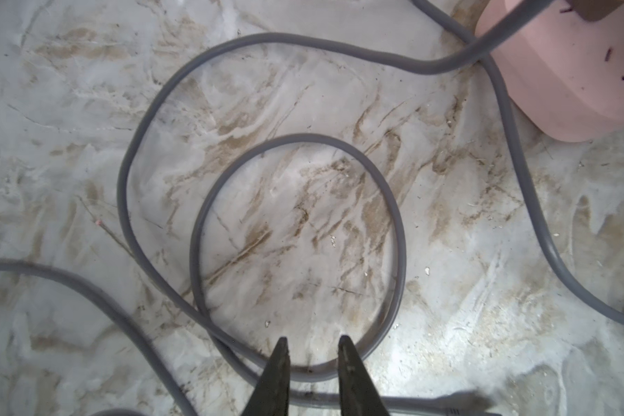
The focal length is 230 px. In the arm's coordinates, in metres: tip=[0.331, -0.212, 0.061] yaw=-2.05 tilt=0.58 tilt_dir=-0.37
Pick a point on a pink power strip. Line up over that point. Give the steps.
Pink power strip: at (574, 65)
Spot straight below the gripper: (319, 313)
Error right in the picture ≈ 0.127 m
Error up in the picture ≈ 0.119 m
Picture right, in the arm's axes = (cos(yaw), sin(yaw)) = (cos(-2.05), sin(-2.05)) = (-0.461, -0.887)
Picture up, in the arm's axes = (-sin(yaw), cos(yaw)) = (0.887, -0.461)
Move = error right * picture right + error up * picture up = 0.127 * (-0.461, -0.887) + 0.119 * (0.887, -0.461) = (0.047, -0.168) m
New position = tip + move = (0.331, -0.212) + (0.047, -0.168) = (0.378, -0.380) m
Distance to move = sqrt(0.047^2 + (-0.168)^2) = 0.174 m
Lined up to begin with (within 0.02 m)? 0.174 >= 0.02, so no
